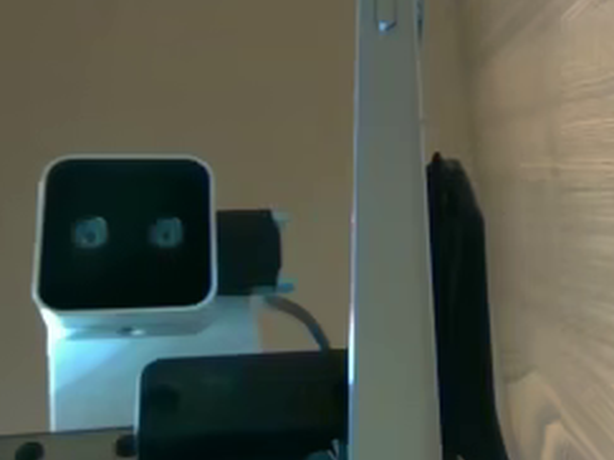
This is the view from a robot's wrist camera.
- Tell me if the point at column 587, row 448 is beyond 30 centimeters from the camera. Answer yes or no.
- Yes
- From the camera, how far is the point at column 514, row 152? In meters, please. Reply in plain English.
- The point at column 514, row 152 appears at a camera distance of 0.656 meters.
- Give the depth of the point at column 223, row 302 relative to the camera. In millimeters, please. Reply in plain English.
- In camera coordinates, the point at column 223, row 302 has a depth of 207 millimeters.
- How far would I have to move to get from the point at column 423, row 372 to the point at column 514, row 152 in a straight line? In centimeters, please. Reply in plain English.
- Straight-line distance, the point at column 423, row 372 to the point at column 514, row 152: 60.1 centimeters.
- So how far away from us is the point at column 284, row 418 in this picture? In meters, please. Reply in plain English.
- The point at column 284, row 418 is at a depth of 0.173 meters.
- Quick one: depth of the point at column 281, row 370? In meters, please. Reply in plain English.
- The point at column 281, row 370 has a depth from the camera of 0.181 meters.
